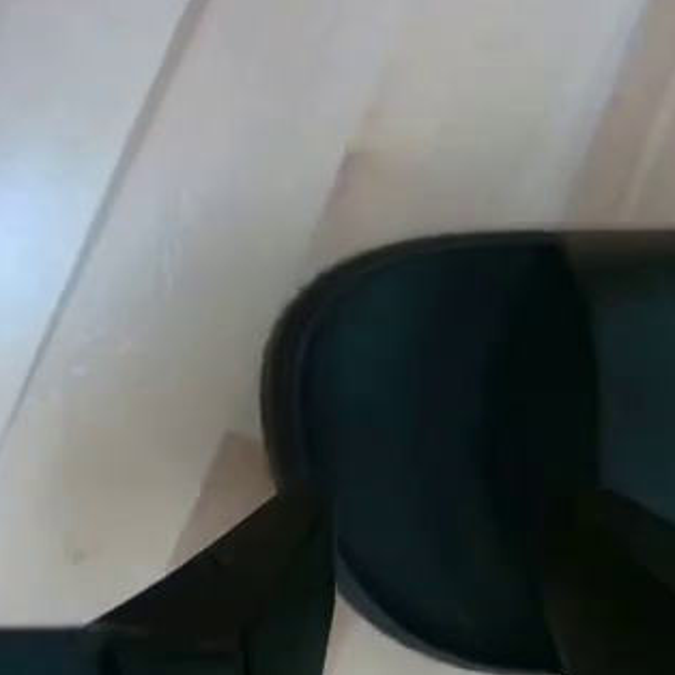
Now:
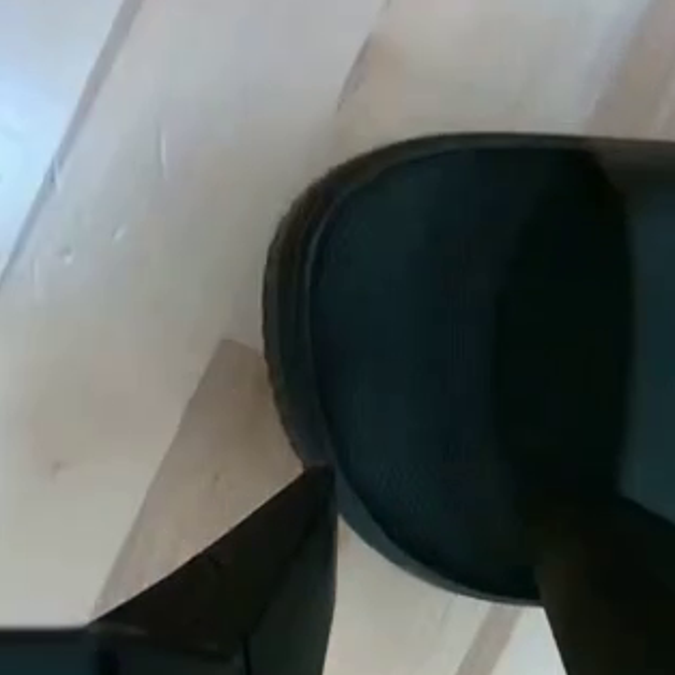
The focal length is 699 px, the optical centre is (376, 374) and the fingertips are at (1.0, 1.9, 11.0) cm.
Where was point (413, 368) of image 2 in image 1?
[401, 454]
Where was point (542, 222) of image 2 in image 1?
[516, 311]
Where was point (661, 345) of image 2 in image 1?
[627, 422]
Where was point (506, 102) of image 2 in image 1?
[483, 198]
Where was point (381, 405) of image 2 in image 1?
[372, 489]
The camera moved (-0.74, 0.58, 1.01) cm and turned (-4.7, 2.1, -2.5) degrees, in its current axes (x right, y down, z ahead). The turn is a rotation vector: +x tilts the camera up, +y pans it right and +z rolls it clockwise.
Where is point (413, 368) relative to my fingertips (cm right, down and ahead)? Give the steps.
Same point in image 1: (401, 454)
Lens distortion: small
With the camera's turn undone = (401, 454) rotated by (4.7, -2.1, 2.5) degrees = (373, 397)
Shift in x = 373 - 413 = -40 px
Pixels from centre = 373 - 376 = -3 px
Depth = (focal length * move right - pixels from centre * move ahead) / shift = (699 * (-0.74) - (-3) * 1.01) / (-40) = (-517.26 - (-3.03)) / (-40) = -514.23 / (-40) = 12.9 cm
Right of the camera = (x - centre x) * depth / focal length = (413 - 376) * 12.9 / 699 = 0.7 cm
Down from the camera = (y - centre y) * depth / focal length = (368 - 374) * 12.9 / 699 = -0.1 cm
Offset = (right, down, depth) - fingertips = (0.7, -0.1, 12.9) - (1.0, 1.9, 11.0) = (-0.3, -2.0, 1.9) cm
If I closed now, would that point be between the fingertips? no
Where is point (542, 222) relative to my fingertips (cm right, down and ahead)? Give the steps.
Same point in image 1: (516, 311)
Lens distortion: small
With the camera's turn undone = (516, 311) rotated by (4.7, -2.1, 2.5) degrees = (495, 259)
Shift in x = 495 - 542 = -47 px
Pixels from centre = 495 - 376 = 119 px
Depth = (focal length * move right - pixels from centre * move ahead) / shift = (699 * (-0.74) - 119 * 1.01) / (-47) = (-517.26 - 120.19) / (-47) = -637.45 / (-47) = 13.6 cm
Right of the camera = (x - centre x) * depth / focal length = (542 - 376) * 13.6 / 699 = 3.2 cm
Down from the camera = (y - centre y) * depth / focal length = (222 - 374) * 13.6 / 699 = -3.0 cm
Offset = (right, down, depth) - fingertips = (3.2, -3.0, 13.6) - (1.0, 1.9, 11.0) = (2.2, -4.9, 2.6) cm
If I closed now, would that point be between the fingertips? no
